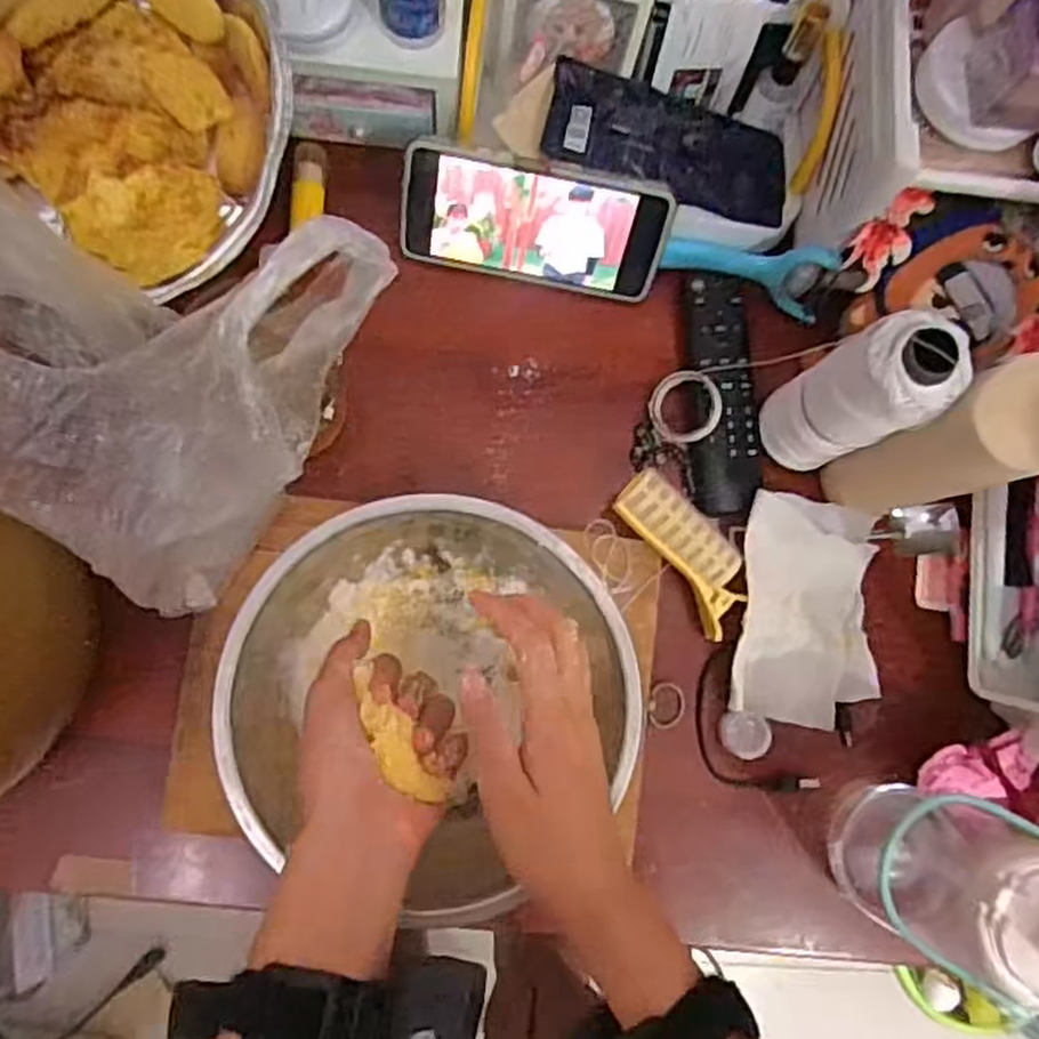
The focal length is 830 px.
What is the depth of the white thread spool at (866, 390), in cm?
47.8
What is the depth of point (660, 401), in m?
0.55
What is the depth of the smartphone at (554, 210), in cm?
53.1
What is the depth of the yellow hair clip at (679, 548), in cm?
52.8
